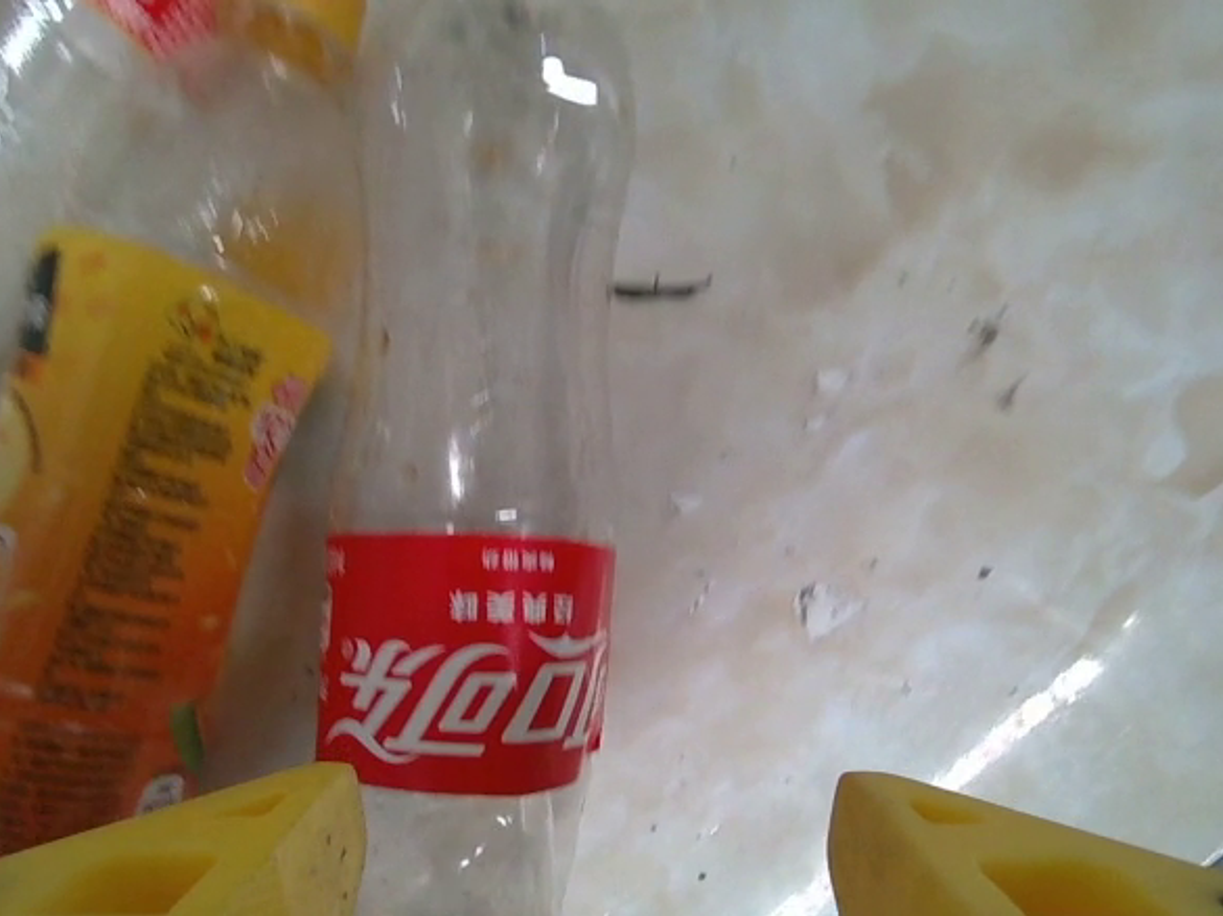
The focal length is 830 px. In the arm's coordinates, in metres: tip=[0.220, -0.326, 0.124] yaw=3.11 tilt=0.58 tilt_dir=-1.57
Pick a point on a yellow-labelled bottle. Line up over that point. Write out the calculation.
Yellow-labelled bottle: pixel (124, 523)
Spot straight below the gripper: (602, 730)
Offset right in the image ≈ -0.091 m
Offset up in the image ≈ 0.038 m
Image right, in the arm's axes = (cos(yaw), sin(yaw)) = (cos(3.11), sin(3.11)) = (-1.000, 0.032)
Image up, in the arm's axes = (-sin(yaw), cos(yaw)) = (-0.032, -1.000)
Move = offset right × image right + offset up × image up = -0.091 × (-1.000, 0.032) + 0.038 × (-0.032, -1.000) = (0.090, -0.041) m
Goal = tip + move = (0.220, -0.326) + (0.090, -0.041) = (0.310, -0.367) m
Length of the move = √(0.090² + (-0.041)²) = 0.099 m
Lined up before the move (within 0.02 m)? 0.099 ≥ 0.02, so no
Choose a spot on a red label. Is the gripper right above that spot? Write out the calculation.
Red label: pixel (467, 659)
Spot straight below the gripper: (602, 730)
Offset right in the image ≈ -0.022 m
Offset up in the image ≈ 0.014 m
Image right, in the arm's axes = (cos(yaw), sin(yaw)) = (cos(3.11), sin(3.11)) = (-1.000, 0.032)
Image up, in the arm's axes = (-sin(yaw), cos(yaw)) = (-0.032, -1.000)
Move = offset right × image right + offset up × image up = -0.022 × (-1.000, 0.032) + 0.014 × (-0.032, -1.000) = (0.022, -0.015) m
Goal = tip + move = (0.220, -0.326) + (0.022, -0.015) = (0.242, -0.341) m
Length of the move = √(0.022² + (-0.015)²) = 0.027 m
Lined up (within 0.02 m)? 0.027 ≥ 0.02, so no
